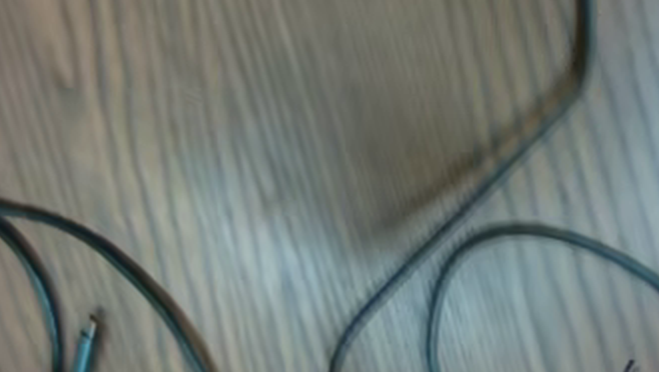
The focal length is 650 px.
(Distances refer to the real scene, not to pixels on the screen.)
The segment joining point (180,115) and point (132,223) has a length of 0.052 m.
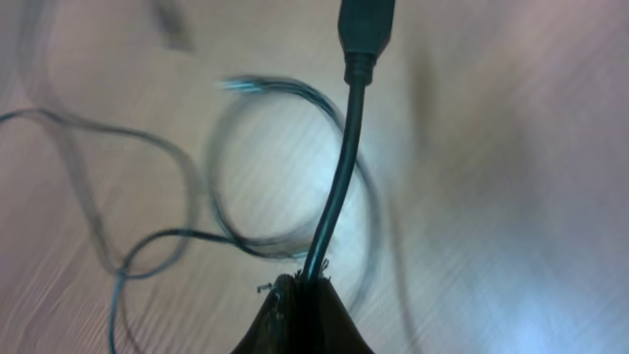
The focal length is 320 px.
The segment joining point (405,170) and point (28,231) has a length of 0.386 m.
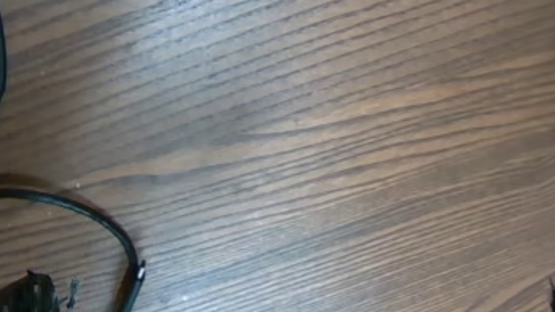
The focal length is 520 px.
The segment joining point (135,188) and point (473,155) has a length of 0.212 m.
